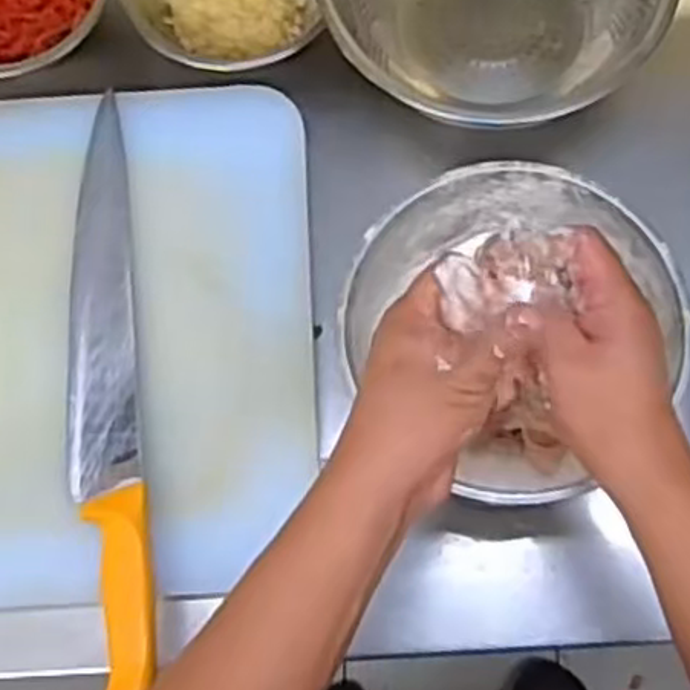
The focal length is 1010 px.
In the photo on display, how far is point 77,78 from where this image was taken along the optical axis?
0.782 metres

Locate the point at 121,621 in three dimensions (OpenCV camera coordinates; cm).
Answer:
(-13.1, 16.4, 61.1)

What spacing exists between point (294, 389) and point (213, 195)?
144 millimetres

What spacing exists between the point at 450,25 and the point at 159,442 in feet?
1.162

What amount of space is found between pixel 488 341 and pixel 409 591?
300mm

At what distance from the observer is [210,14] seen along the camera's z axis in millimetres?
745

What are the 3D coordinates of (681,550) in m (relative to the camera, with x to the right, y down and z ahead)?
(0.154, 0.094, 0.450)

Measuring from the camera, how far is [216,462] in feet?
2.159

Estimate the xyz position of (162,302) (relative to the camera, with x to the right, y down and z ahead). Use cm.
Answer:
(-11.8, -2.8, 67.8)

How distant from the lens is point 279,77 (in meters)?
0.729

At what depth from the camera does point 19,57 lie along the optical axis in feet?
2.406

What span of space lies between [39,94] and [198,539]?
1.202ft

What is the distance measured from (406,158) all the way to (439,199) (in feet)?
0.572

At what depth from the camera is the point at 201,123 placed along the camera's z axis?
710mm

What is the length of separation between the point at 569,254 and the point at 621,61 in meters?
0.220

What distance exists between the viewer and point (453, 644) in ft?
2.129

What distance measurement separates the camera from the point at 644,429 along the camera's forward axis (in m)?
0.460

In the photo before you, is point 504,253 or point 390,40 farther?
point 390,40

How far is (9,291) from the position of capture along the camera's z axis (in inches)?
27.90
